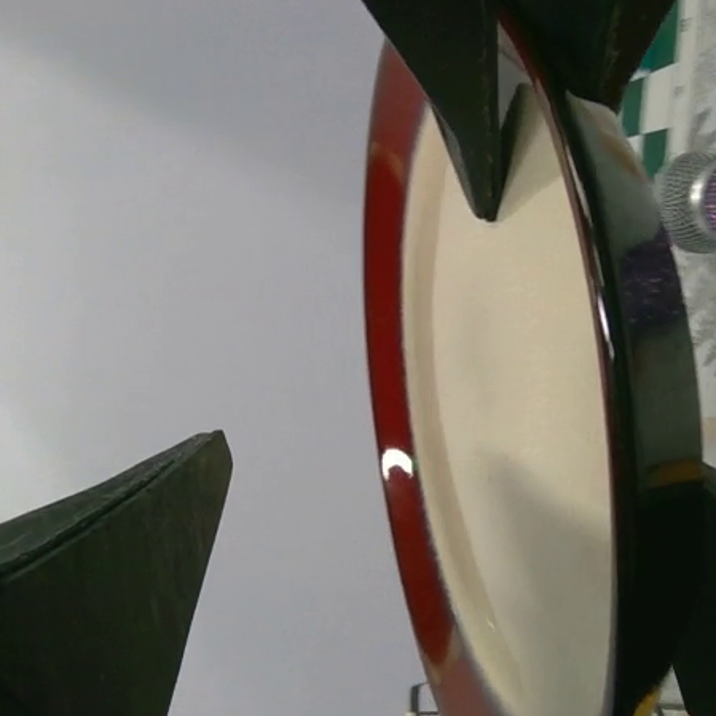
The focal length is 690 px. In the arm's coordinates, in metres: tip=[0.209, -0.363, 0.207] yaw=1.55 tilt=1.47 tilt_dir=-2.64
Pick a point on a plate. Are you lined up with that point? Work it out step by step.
Plate: at (504, 372)
Where the gripper would land if it went straight down: (528, 450)
Error right in the image ≈ -0.007 m
Error up in the image ≈ 0.019 m
Image right, in the arm's axes = (cos(yaw), sin(yaw)) = (cos(1.55), sin(1.55)) = (0.021, 1.000)
Image up, in the arm's axes = (-sin(yaw), cos(yaw)) = (-1.000, 0.021)
Move = error right × image right + error up × image up = -0.007 × (0.021, 1.000) + 0.019 × (-1.000, 0.021) = (-0.019, -0.007) m
Goal = tip + move = (0.209, -0.363) + (-0.019, -0.007) = (0.190, -0.370) m
Length of the move = √((-0.019)² + (-0.007)²) = 0.02025 m
Lined up (within 0.02 m)? 0.02025 ≥ 0.02, so no
